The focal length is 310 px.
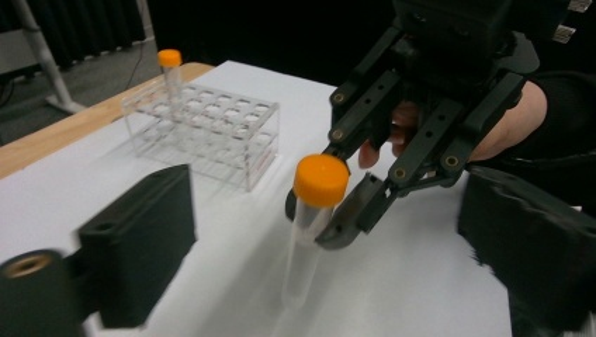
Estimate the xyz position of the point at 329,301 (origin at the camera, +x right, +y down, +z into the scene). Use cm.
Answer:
(2.5, 10.7, 24.6)

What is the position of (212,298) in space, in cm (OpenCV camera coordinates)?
(-6.7, 10.3, 24.1)

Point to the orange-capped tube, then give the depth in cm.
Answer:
(314,216), 12.9 cm

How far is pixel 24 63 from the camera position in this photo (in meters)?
1.405

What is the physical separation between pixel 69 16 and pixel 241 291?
2.377m

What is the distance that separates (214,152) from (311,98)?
229 millimetres

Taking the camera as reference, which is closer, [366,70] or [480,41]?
[480,41]

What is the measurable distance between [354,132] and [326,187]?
55mm

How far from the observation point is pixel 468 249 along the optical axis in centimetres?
29.6

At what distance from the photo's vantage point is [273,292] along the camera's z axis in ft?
0.815

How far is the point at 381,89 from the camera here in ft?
0.540

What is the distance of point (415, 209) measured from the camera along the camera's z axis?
0.332 m

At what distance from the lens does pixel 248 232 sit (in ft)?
0.963

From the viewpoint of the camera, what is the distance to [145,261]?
0.235ft

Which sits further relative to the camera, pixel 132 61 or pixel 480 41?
pixel 132 61

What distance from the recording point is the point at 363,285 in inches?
10.18

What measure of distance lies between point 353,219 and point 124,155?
335mm

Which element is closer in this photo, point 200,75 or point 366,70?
point 366,70
